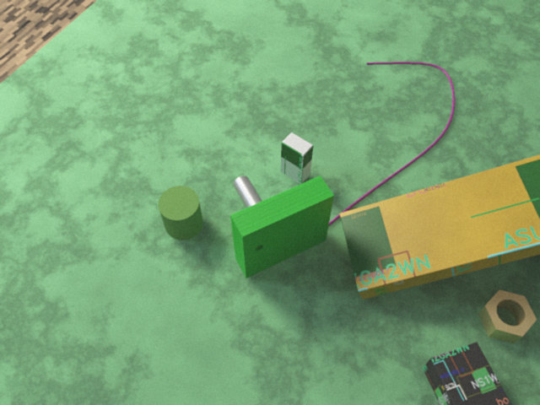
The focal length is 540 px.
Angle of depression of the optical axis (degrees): 57°
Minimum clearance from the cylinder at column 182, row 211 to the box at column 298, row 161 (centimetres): 9.8 cm
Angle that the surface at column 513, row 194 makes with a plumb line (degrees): 70°
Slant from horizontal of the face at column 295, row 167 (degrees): 90°
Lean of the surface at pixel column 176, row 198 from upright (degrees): 90°
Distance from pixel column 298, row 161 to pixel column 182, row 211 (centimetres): 12.6 cm
